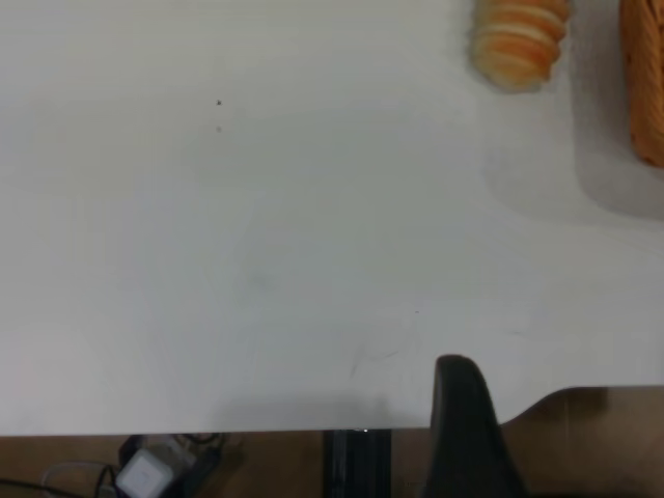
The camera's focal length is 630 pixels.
<question>What's the camera's distance to the bread seen at (520, 42)? In cm, please. Digits only.</question>
<answer>43.6</answer>
<question>From the camera, how far is pixel (520, 281)? In cm, please. Digits only.</question>
<answer>44.0</answer>
<question>What's the range from the camera to pixel (520, 308)? In cm, please. Digits only.</question>
<answer>43.6</answer>
